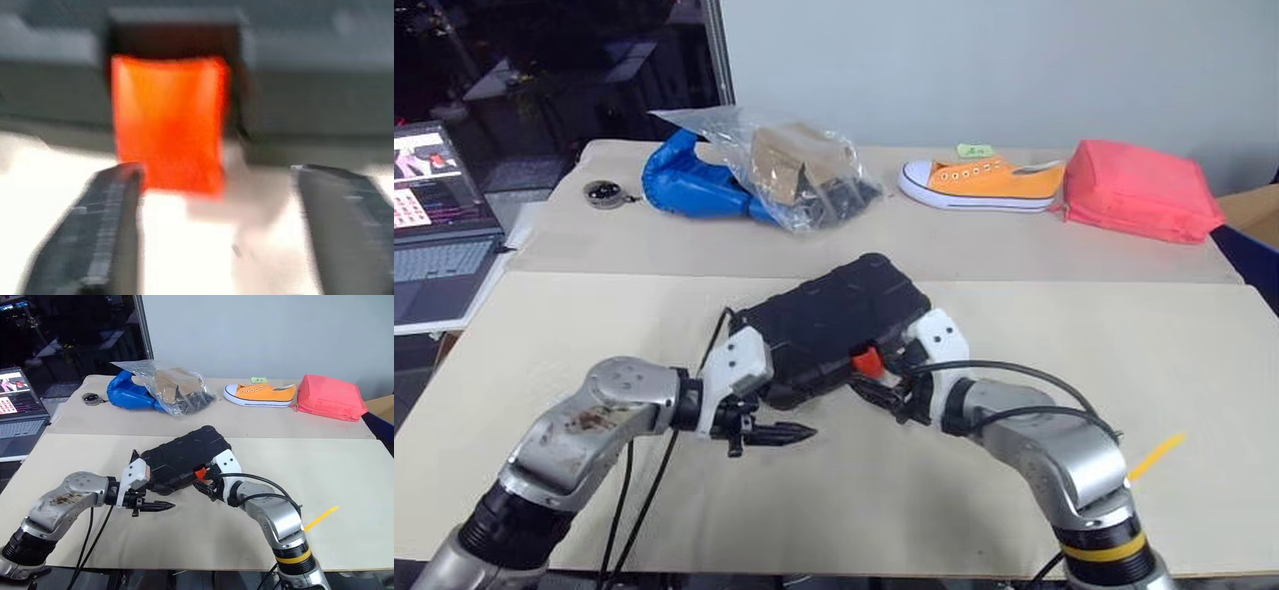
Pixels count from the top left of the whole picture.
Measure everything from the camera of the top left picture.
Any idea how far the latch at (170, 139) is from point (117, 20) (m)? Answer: 0.035 m
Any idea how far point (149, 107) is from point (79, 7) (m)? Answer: 0.036 m
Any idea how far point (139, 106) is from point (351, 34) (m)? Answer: 0.053 m
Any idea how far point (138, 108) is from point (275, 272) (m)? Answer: 0.069 m
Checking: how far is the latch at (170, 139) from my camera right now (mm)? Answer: 115 mm
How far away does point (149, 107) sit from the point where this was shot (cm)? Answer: 11.5 cm
